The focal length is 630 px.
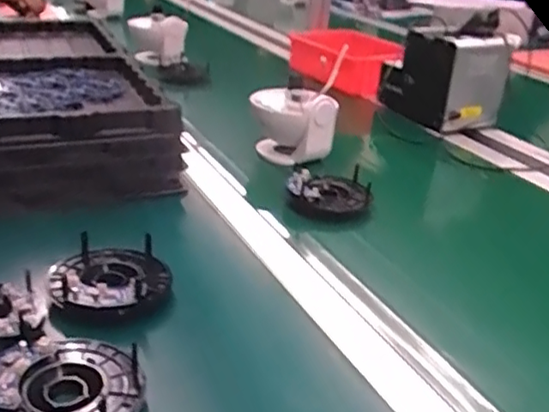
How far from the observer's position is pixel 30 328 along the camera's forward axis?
1.505ft

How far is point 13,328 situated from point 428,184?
81.1 centimetres

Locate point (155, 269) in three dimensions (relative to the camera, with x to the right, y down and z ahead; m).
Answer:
(-0.108, 0.057, 0.573)

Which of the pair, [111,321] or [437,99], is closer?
[111,321]

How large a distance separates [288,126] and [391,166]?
0.323 metres

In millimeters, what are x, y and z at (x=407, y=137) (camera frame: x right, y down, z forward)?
(230, -118, 1099)

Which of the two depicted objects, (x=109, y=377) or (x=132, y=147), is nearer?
(x=109, y=377)

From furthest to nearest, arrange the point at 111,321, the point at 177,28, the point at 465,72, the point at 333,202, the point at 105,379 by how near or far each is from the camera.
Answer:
the point at 177,28 > the point at 465,72 > the point at 333,202 > the point at 111,321 > the point at 105,379

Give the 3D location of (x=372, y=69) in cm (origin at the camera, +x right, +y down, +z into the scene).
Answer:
(20.3, -28.2, 131.4)

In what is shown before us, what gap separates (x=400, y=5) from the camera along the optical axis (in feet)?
8.777

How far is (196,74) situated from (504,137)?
2.036 ft

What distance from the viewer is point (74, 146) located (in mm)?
687

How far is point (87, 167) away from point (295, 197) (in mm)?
242

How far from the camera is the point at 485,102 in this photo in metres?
1.101

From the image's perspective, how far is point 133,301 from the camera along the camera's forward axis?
0.509 meters

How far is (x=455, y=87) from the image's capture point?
105.2 centimetres

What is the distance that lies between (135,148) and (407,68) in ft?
1.988

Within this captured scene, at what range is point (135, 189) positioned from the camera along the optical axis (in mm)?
720

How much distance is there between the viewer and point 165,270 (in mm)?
573

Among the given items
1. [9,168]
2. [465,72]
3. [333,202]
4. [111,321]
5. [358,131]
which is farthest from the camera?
[358,131]

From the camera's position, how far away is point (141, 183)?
28.49 inches

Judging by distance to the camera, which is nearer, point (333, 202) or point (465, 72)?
point (333, 202)

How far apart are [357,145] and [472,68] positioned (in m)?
0.297
